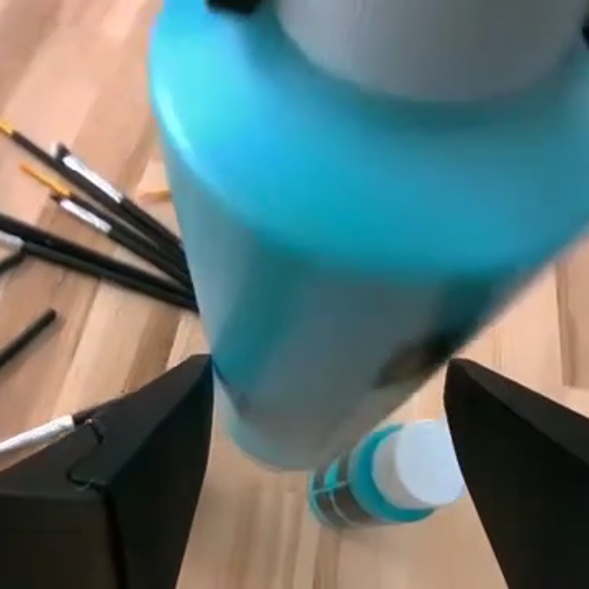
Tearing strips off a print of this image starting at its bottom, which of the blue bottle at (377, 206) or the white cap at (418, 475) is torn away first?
the white cap
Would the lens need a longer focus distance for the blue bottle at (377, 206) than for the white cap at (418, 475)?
no
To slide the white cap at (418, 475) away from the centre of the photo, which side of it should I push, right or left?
left
